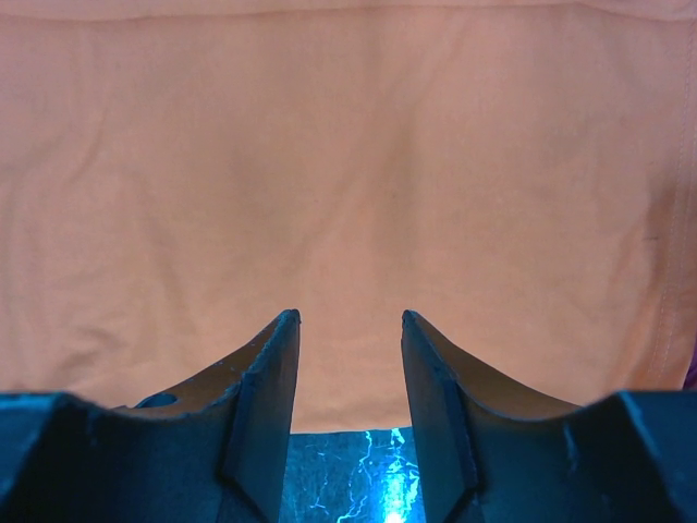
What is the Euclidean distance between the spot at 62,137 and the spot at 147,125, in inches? From the spot at 62,137 to the spot at 147,125 it is 1.8in.
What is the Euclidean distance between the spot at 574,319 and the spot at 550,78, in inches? From the spot at 574,319 to the spot at 550,78 it is 5.2in.
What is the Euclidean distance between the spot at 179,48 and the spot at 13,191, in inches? From the spot at 179,48 to the spot at 13,191 it is 4.7in.
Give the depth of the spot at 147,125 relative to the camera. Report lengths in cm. The spot at 147,125 lies at roughly 21.9cm from the camera.
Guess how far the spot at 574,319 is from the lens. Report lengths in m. In this image, the depth of the spot at 574,319 is roughly 0.242m.
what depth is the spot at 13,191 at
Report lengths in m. The distance from the camera to the spot at 13,191 is 0.227m.
